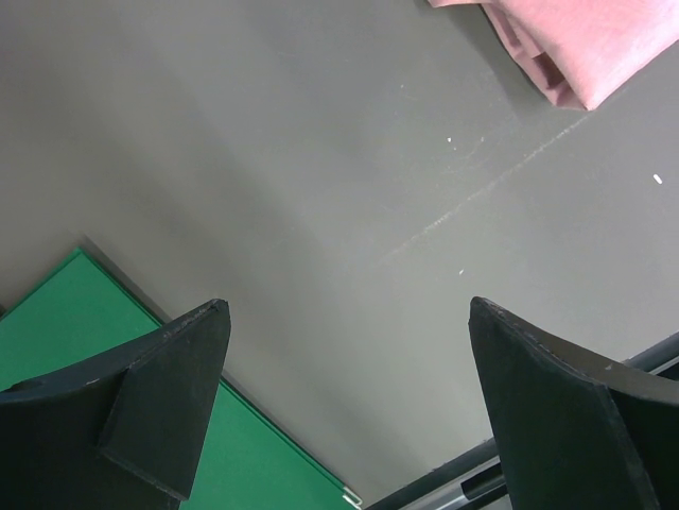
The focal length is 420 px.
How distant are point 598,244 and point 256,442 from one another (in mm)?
299

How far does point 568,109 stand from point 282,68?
0.181 m

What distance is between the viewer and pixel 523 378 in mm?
102

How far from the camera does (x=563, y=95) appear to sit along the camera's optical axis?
0.244m

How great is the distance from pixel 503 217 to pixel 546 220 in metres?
0.030

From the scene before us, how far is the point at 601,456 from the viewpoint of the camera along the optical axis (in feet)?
0.231

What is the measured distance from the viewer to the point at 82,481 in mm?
71

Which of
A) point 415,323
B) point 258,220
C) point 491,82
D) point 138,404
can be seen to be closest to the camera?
point 138,404

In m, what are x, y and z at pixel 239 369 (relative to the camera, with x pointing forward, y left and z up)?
(0.328, 0.084, -0.090)

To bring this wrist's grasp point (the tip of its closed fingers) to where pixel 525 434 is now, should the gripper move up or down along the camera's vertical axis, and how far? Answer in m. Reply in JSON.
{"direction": "down", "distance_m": 0.025}

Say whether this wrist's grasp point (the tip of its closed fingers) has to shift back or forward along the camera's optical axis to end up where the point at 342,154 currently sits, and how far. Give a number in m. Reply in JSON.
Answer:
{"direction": "forward", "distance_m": 0.123}

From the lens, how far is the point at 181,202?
0.285 meters

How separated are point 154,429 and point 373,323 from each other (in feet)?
0.751

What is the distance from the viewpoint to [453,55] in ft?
0.826

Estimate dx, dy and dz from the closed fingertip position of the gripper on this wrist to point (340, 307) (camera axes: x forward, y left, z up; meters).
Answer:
(0.160, 0.005, -0.019)

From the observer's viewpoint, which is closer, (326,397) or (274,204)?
(274,204)

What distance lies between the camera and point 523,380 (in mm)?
102

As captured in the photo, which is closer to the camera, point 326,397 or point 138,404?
point 138,404

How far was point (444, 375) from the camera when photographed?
0.327 metres

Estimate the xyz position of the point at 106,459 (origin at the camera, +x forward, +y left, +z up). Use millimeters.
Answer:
(76, 44, -38)

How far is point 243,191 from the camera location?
0.923ft

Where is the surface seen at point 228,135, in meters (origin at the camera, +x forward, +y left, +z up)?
(0.270, 0.076, 0.078)

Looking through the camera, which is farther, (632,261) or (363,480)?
(363,480)

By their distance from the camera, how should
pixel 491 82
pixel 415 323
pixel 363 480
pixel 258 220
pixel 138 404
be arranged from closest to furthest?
pixel 138 404, pixel 491 82, pixel 258 220, pixel 415 323, pixel 363 480

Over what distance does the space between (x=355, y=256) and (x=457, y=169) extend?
91mm

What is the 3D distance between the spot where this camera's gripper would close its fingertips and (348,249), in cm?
14.6

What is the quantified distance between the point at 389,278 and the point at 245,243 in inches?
4.18
